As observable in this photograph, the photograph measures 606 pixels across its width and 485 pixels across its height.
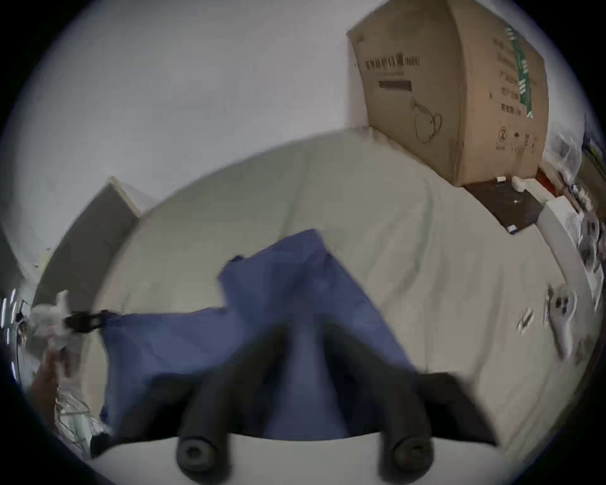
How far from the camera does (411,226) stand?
26.4 cm

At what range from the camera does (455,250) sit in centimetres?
21.1

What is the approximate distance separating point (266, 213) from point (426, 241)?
0.32m

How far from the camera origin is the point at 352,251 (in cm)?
26.2

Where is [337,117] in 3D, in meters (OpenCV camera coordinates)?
(0.161, -0.580, 0.693)

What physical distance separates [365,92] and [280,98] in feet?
1.18

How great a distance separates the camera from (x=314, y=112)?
66.9cm

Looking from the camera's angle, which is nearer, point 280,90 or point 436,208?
point 436,208

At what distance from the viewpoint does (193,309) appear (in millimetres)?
259

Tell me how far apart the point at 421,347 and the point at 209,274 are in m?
0.35

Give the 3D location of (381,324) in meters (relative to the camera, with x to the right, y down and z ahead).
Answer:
(0.088, 0.092, 0.177)

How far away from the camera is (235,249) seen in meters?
0.33

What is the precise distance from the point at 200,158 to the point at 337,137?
664 millimetres

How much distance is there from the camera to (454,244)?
0.22m

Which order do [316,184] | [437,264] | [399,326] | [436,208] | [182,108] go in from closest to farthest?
[399,326] < [437,264] < [436,208] < [316,184] < [182,108]

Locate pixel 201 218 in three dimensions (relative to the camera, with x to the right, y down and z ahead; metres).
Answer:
(-0.288, -0.068, 0.455)

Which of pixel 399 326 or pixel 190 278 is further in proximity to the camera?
pixel 190 278

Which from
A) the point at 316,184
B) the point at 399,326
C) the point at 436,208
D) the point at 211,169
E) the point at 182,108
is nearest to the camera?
the point at 399,326

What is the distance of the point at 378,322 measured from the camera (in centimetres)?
17.9

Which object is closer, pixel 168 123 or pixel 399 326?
pixel 399 326

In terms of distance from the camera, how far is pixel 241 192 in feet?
1.61

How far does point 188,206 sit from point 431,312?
72.0 centimetres

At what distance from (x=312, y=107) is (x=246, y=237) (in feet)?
2.24
